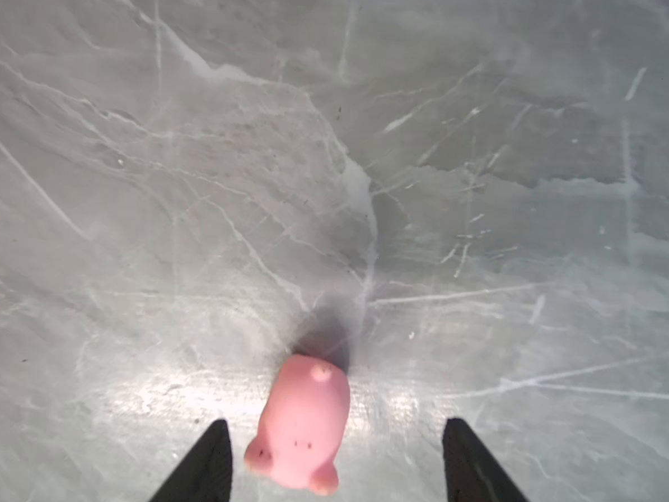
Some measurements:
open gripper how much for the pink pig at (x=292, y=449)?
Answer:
2.9 cm wide.
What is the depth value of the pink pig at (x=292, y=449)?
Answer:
It's roughly 12.8 cm from the lens.
